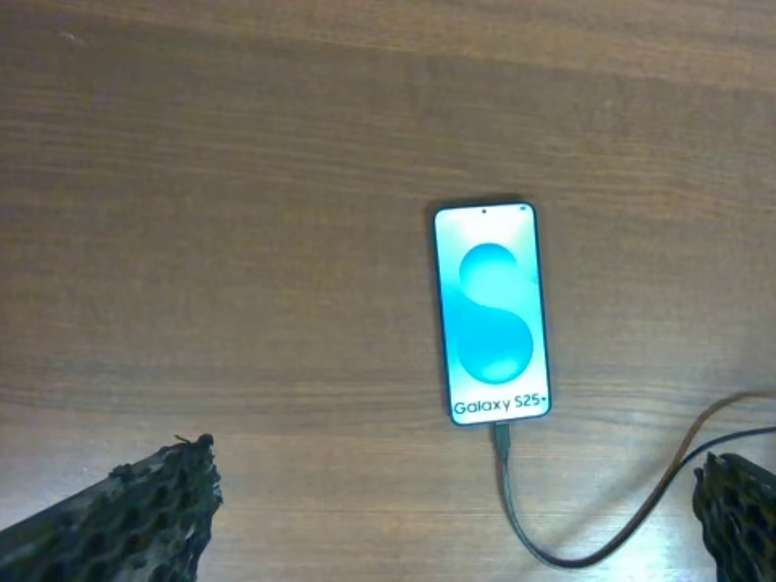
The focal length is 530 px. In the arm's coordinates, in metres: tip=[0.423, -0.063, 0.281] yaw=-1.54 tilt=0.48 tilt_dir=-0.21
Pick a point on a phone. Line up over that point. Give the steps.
Phone: at (485, 235)
Going straight down, the gripper lands at: (415, 341)
Offset right in the picture ≈ 0.049 m
Offset up in the picture ≈ 0.077 m
Picture right, in the arm's axes = (cos(yaw), sin(yaw)) = (cos(-1.54), sin(-1.54)) = (0.031, -1.000)
Picture up, in the arm's axes = (-sin(yaw), cos(yaw)) = (1.000, 0.031)
Move = offset right * picture right + offset up * picture up = 0.049 * (0.031, -1.000) + 0.077 * (1.000, 0.031) = (0.079, -0.047) m
Target = tip + move = (0.423, -0.063) + (0.079, -0.047) = (0.502, -0.110) m
Distance to move = sqrt(0.079^2 + (-0.047)^2) = 0.092 m
Lined up already (within 0.02 m)? 0.092 >= 0.02, so no
